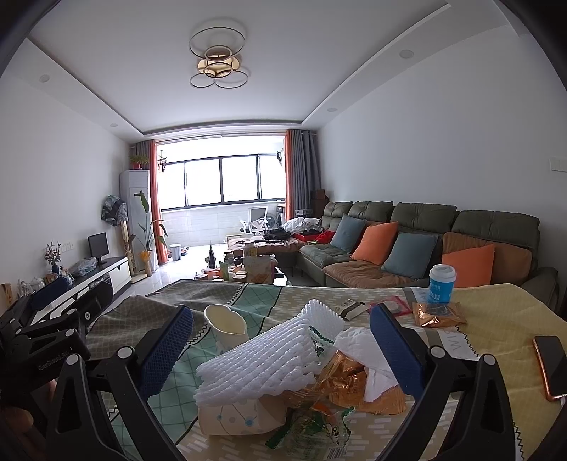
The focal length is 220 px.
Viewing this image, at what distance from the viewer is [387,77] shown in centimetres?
157.3

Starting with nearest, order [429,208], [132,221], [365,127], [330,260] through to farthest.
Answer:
[429,208]
[330,260]
[365,127]
[132,221]

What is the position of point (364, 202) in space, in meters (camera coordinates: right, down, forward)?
(0.910, -0.457, 2.230)

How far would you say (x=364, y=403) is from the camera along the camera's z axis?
151 mm

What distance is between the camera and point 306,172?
3562 millimetres

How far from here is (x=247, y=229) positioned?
4.155m

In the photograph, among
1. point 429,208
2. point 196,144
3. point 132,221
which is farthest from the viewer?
point 196,144

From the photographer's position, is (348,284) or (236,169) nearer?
(348,284)

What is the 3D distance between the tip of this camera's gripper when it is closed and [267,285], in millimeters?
337

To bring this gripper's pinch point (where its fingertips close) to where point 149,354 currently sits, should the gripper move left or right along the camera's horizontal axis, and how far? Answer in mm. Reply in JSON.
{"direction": "left", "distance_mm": 51}

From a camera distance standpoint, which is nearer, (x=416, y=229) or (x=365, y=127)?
(x=416, y=229)

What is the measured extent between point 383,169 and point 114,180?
3.625m

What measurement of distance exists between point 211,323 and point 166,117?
3.282m

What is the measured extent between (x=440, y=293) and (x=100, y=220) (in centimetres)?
324.1

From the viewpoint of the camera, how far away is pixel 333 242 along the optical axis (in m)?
2.241

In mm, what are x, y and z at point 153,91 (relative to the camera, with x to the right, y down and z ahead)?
(-1395, -1673, 1636)

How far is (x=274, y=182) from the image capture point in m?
4.815

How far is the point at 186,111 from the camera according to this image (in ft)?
7.816

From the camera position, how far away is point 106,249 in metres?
2.129

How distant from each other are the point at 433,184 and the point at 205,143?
3.748 meters

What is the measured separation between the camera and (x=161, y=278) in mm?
2667

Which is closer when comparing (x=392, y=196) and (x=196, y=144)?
(x=392, y=196)

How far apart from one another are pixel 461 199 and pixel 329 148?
2.426 metres

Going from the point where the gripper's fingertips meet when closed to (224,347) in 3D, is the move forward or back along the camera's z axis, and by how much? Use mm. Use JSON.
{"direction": "forward", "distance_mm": 72}

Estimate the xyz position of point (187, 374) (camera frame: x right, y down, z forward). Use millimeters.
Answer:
(-112, 157, 212)

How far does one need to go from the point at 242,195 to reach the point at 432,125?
158.74 inches

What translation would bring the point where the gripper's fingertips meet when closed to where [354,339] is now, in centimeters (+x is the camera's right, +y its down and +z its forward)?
(7.1, 5.6, 6.1)
